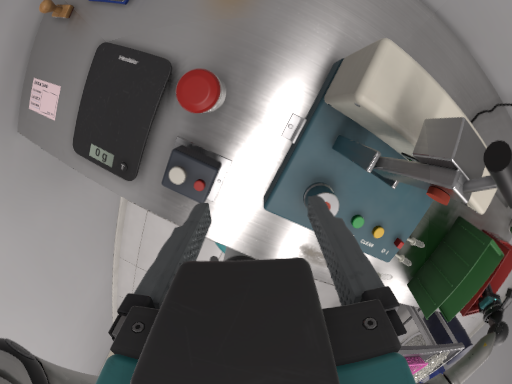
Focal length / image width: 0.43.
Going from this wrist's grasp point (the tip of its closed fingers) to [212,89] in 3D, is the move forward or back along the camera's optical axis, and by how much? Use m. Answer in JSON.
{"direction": "forward", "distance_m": 0.088}

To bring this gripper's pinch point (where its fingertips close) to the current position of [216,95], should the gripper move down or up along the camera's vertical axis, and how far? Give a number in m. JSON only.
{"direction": "up", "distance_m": 0.137}

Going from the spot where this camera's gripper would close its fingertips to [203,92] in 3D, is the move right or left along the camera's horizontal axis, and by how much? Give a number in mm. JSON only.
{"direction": "left", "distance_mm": 69}

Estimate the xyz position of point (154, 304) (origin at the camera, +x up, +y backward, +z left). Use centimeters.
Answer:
(-4.5, -7.4, 4.0)

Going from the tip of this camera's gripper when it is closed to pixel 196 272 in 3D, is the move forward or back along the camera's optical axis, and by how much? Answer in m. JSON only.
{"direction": "back", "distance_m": 0.123}

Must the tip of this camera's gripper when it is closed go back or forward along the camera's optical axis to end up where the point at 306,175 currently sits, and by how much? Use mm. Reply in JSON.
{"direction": "forward", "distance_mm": 136}

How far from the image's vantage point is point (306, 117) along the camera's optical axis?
0.306 metres

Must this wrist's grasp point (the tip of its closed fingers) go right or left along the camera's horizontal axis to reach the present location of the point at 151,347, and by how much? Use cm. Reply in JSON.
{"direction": "left", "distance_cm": 1.9}

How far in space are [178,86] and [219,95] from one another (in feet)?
0.186

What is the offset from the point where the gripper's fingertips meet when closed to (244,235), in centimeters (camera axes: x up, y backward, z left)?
(-6.7, -23.5, 2.3)

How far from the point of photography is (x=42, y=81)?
285mm

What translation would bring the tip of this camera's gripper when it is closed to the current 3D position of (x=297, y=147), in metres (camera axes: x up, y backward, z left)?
(0.073, -0.124, -0.054)

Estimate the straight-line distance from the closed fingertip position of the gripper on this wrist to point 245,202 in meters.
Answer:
0.212

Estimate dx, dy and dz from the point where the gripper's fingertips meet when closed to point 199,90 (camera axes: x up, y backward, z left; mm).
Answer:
(142, -87, 74)

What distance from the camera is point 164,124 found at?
0.331 m

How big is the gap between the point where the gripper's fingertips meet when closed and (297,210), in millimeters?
168

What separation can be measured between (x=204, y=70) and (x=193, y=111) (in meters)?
0.056

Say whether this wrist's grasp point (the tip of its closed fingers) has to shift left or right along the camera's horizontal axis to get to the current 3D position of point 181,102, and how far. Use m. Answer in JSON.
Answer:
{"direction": "left", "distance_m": 0.100}

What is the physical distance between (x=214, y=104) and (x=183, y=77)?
0.185 ft

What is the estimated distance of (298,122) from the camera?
324 mm
